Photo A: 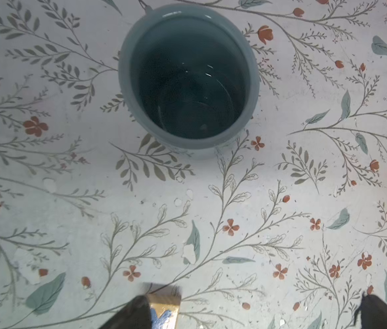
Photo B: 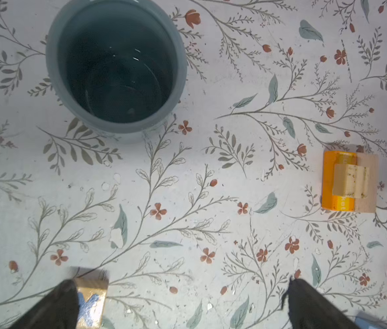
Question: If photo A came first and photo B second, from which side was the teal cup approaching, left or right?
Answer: right

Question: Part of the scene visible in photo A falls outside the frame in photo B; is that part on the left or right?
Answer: left

